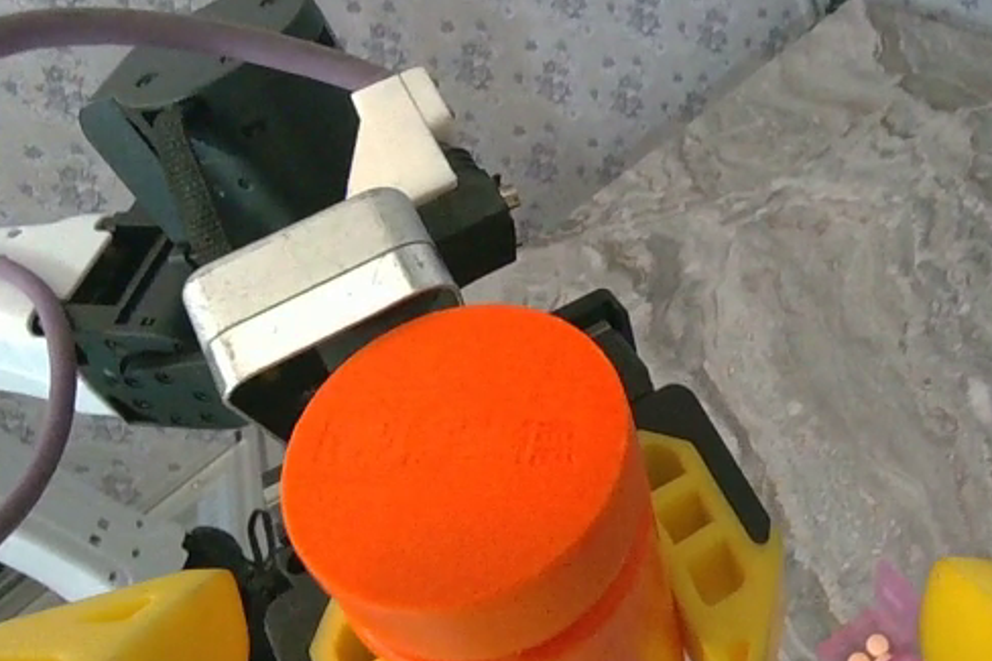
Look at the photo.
**what depth is the orange cap at**
102 mm

**Quick check: the orange cap wider than 20 mm?**
yes

